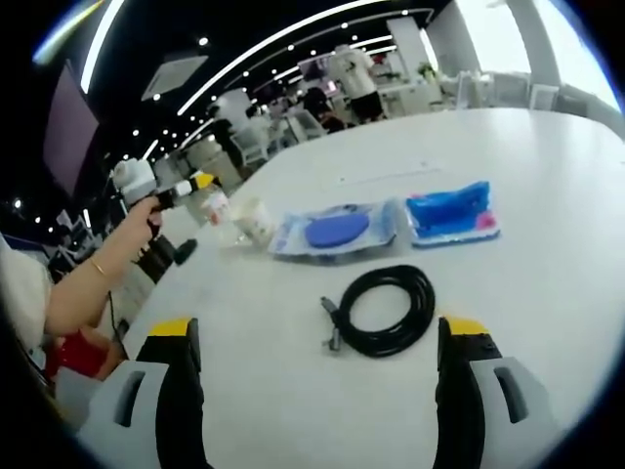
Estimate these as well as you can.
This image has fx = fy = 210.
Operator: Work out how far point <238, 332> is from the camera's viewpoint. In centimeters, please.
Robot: 24.6 centimeters
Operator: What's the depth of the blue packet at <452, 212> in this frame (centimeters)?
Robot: 23.7 centimeters
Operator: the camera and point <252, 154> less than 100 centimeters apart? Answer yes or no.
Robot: no
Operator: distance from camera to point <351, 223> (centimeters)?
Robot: 32.0 centimeters
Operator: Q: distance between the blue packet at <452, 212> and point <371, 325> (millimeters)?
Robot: 182 millimeters
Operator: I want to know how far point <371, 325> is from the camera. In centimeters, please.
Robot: 19.2 centimeters
